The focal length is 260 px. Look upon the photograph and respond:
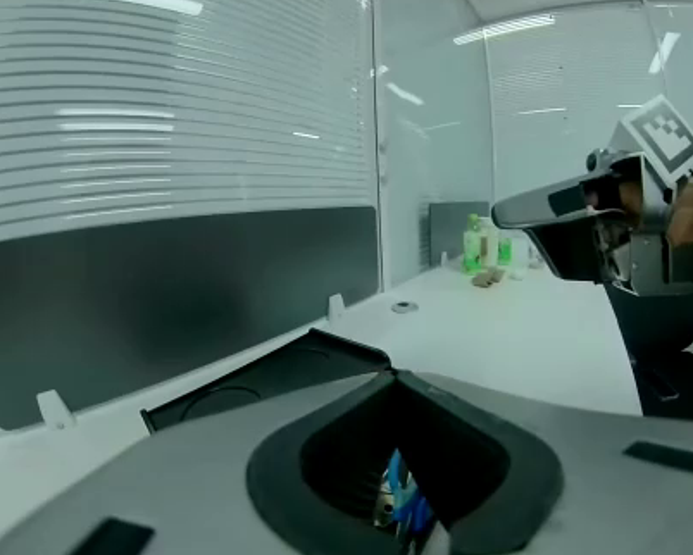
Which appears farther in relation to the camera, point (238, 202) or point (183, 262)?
point (238, 202)

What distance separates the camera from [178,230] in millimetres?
352

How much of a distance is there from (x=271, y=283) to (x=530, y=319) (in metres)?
0.54

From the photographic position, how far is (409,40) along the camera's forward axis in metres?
0.68

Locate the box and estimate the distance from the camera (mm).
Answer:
(266,388), 280 mm

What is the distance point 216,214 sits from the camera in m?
0.39

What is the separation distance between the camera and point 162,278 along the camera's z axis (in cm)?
34.8

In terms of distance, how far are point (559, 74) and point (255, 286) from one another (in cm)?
204.8

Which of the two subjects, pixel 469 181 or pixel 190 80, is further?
pixel 469 181

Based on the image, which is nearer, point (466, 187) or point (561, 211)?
point (561, 211)

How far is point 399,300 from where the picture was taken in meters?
0.69

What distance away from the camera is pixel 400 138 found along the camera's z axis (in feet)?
2.40

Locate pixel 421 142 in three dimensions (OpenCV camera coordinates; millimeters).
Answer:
(258, -481, 817)

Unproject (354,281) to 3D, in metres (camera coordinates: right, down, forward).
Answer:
(0.019, 0.011, 0.640)

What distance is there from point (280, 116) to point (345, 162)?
0.20 meters

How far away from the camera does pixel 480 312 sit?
0.56m

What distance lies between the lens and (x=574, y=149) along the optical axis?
110.9 cm

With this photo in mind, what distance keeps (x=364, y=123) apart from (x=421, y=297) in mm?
501
